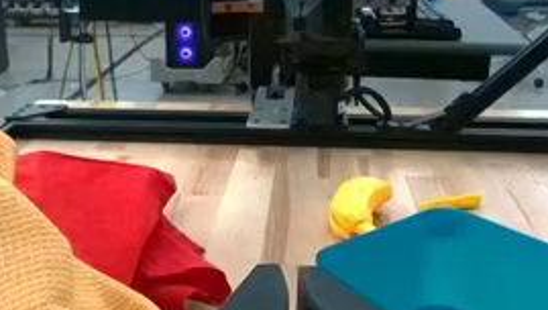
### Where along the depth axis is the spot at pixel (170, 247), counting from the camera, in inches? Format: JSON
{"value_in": 15.8}

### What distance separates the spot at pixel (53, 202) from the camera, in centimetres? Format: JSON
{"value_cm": 36.8}

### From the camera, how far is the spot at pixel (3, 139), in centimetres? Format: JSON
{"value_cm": 31.7}

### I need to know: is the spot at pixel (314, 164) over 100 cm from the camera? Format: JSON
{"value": false}

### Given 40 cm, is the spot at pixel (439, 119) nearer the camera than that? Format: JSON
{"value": false}

